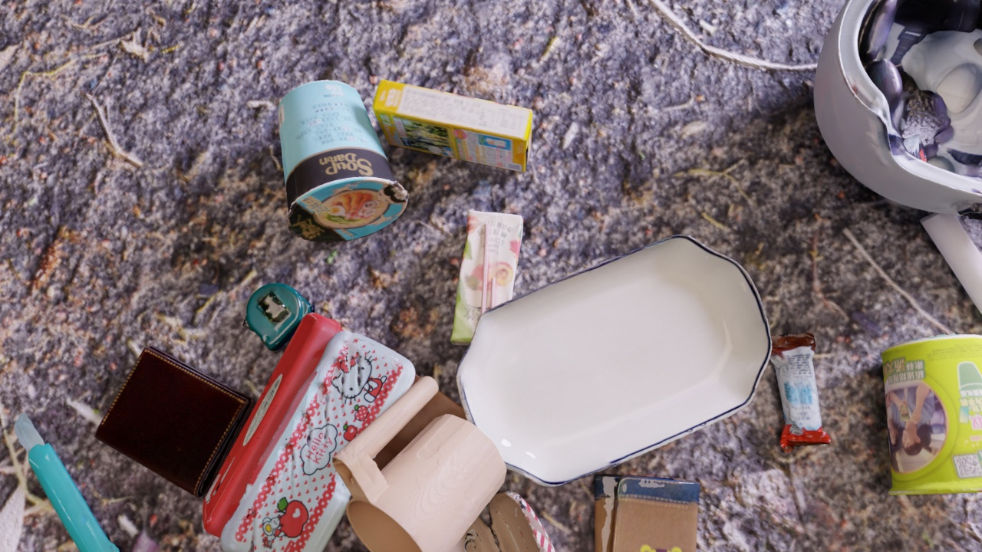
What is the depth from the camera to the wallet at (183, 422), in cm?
63.7
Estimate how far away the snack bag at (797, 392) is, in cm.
62.2
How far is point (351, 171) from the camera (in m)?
0.590
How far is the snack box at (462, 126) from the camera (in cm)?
64.9
